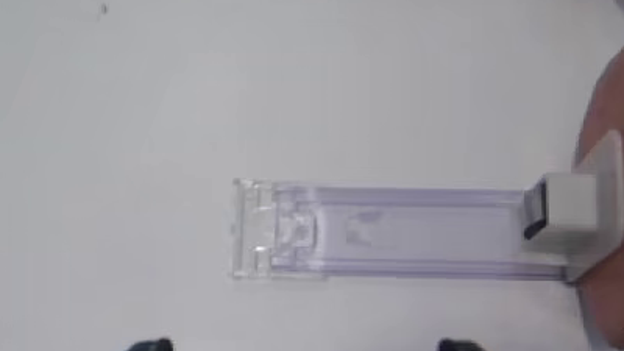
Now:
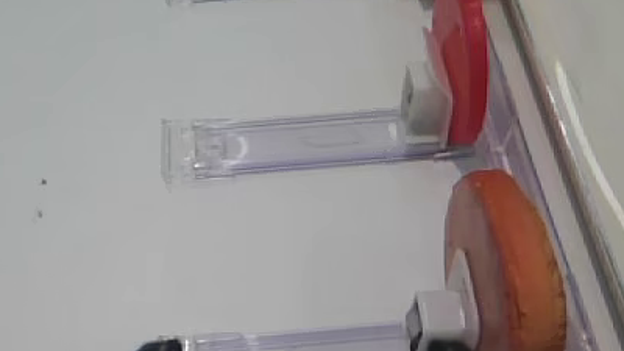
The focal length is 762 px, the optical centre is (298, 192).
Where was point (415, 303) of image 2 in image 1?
[542, 185]
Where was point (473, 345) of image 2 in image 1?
[605, 253]
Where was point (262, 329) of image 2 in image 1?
[353, 181]
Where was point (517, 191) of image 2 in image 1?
out of view
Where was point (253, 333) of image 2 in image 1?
[342, 183]
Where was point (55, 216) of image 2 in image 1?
[123, 13]
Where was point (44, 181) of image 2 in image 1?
out of view
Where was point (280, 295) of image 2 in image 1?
[376, 140]
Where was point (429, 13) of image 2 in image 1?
out of view
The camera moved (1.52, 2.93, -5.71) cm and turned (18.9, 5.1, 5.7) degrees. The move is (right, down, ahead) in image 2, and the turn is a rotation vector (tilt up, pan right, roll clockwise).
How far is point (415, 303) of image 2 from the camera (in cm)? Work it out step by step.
Match in image 1: (542, 185)
Lens distortion: small
With the camera's turn undone = (542, 185) rotated by (-18.9, -5.1, -5.7) degrees = (489, 420)
Shift in y = 420 − 303 = 117 px
Pixels from centre = 420 − 192 = 228 px
Depth = (focal length × move down − pixels from centre × move ahead) ÷ shift = (762 × 2.93 − 228 × (-5.71)) ÷ 117 = (2232.66 − (-1301.88)) ÷ 117 = 3534.54 ÷ 117 = 30.2 cm
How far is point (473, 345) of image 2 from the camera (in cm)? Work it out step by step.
Match in image 1: (605, 253)
Lens distortion: small
With the camera's turn undone = (605, 253) rotated by (-18.9, -5.1, -5.7) degrees = (566, 486)
Shift in y = 486 − 345 = 141 px
Pixels from centre = 486 − 192 = 294 px
Depth = (focal length × move down − pixels from centre × move ahead) ÷ shift = (762 × 2.93 − 294 × (-5.71)) ÷ 141 = (2232.66 − (-1678.74)) ÷ 141 = 3911.4 ÷ 141 = 27.7 cm
